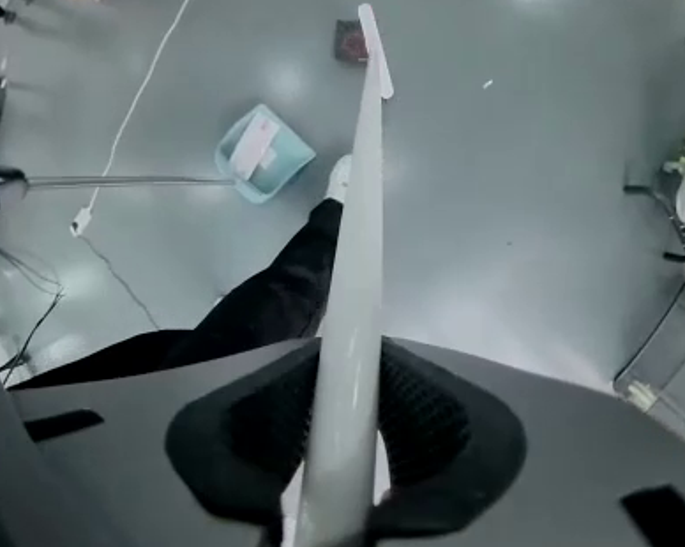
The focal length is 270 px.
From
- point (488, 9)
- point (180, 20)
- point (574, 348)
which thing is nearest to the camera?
point (488, 9)

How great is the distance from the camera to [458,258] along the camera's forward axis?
87.6 centimetres

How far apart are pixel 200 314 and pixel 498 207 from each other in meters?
1.224

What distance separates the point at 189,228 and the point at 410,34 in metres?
1.090

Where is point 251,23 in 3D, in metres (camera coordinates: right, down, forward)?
(-0.352, -0.890, 0.675)

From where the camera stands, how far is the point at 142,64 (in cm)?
76.5

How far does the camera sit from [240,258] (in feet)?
3.187

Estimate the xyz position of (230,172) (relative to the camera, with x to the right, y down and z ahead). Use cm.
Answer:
(-37.4, -32.0, 79.4)

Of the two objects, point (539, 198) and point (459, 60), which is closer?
point (459, 60)

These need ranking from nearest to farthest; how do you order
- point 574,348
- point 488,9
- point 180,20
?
point 488,9 < point 180,20 < point 574,348

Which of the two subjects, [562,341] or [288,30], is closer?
[288,30]

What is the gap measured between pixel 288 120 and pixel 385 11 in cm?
52.5

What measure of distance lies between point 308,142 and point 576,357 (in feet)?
4.642

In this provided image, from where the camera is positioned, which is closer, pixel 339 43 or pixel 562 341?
pixel 339 43

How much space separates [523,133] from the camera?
706mm

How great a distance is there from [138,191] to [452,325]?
1.377 metres

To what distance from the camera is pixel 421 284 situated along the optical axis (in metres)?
0.922

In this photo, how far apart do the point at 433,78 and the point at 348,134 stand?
0.347m

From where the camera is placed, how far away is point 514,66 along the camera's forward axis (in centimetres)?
62.7

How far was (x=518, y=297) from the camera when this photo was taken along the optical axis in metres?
0.899

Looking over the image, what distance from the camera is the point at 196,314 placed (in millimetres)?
1087

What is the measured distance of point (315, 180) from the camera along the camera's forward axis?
2.773 feet

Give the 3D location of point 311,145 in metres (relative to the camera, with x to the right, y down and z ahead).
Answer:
(-0.106, -0.418, 0.807)
